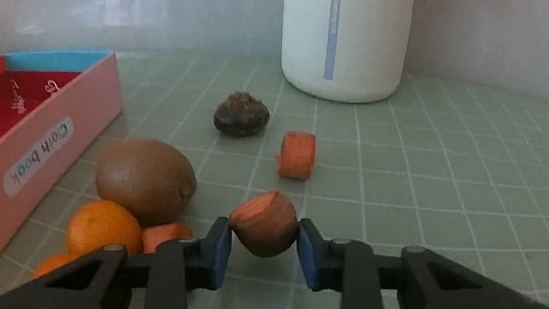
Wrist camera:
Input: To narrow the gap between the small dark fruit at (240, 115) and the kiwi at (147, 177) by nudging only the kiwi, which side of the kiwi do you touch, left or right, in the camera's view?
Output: Left
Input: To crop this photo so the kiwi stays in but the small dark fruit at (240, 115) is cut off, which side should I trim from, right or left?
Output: Right
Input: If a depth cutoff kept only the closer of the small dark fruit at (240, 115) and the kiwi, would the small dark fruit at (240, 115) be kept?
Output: No
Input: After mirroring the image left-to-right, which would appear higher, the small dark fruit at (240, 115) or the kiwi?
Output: The small dark fruit
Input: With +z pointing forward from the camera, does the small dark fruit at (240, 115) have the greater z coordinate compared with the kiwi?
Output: Yes
